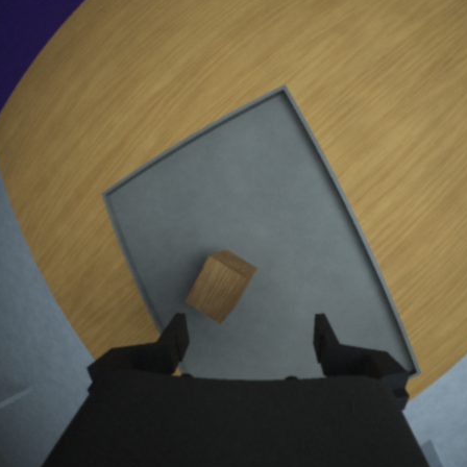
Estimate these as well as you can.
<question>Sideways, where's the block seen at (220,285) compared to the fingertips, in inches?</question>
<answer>Left: 1.1 inches</answer>
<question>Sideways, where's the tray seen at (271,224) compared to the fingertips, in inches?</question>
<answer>Right: 0.5 inches</answer>
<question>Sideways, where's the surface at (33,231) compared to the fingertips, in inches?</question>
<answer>Left: 13.1 inches</answer>
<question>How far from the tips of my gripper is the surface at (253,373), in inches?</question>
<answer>Approximately 6.4 inches</answer>
